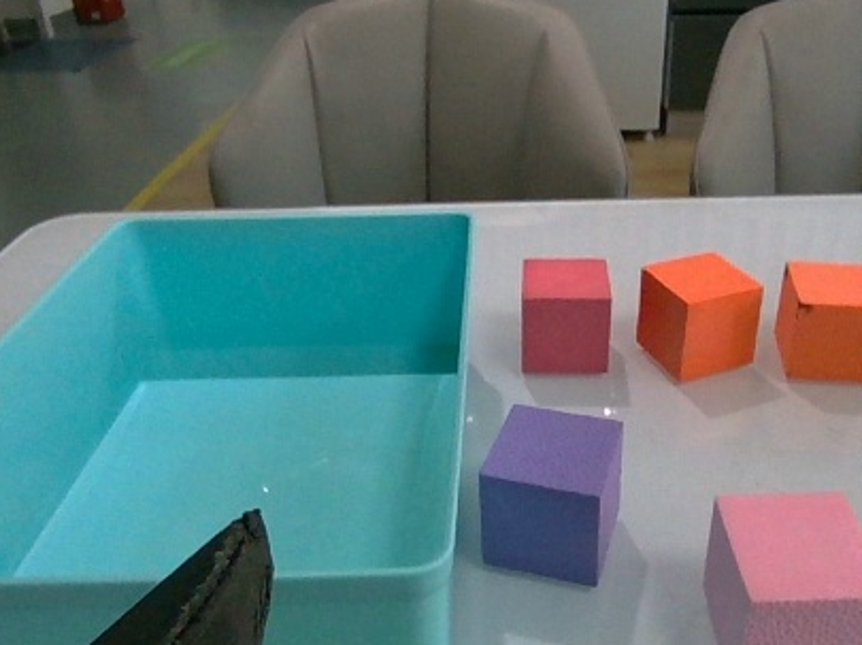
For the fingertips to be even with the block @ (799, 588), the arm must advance 15.9 cm.
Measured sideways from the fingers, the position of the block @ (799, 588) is 10.3 cm to the right.
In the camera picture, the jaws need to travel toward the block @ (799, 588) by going down.
